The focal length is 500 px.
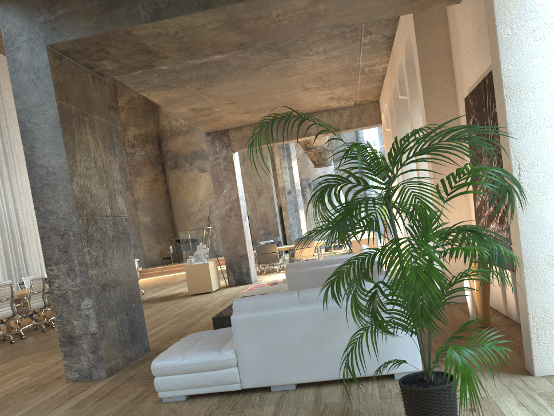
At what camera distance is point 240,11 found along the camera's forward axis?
16.2 feet

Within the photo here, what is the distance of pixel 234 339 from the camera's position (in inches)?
146

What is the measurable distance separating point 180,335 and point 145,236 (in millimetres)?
21453

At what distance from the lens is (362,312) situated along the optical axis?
9.23 feet

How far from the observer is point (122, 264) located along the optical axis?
5.66 metres

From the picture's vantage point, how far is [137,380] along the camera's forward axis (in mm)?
4603

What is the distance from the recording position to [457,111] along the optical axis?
6145 mm

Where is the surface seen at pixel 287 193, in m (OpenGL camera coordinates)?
(0.40, 0.52, -18.58)

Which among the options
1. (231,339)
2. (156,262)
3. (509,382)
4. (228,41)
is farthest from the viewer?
(156,262)

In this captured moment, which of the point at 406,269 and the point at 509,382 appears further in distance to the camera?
the point at 509,382

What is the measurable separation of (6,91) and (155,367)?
17344 mm

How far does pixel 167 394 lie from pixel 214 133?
9.53m

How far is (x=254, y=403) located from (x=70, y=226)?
2668mm

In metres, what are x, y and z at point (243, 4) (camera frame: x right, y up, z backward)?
(-0.30, 1.82, -4.80)

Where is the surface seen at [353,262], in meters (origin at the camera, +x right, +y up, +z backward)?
(0.39, -0.28, -2.56)

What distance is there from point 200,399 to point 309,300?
1.14 metres

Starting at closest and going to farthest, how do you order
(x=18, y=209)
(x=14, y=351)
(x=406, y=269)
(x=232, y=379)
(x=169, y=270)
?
(x=406, y=269)
(x=232, y=379)
(x=14, y=351)
(x=18, y=209)
(x=169, y=270)

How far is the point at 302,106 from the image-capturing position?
11492mm

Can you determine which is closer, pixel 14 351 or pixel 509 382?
pixel 509 382

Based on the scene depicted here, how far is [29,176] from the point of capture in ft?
16.4

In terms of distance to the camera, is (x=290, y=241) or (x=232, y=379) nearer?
(x=232, y=379)

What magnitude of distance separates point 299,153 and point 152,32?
21.0 meters

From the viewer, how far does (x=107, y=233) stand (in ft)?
17.9
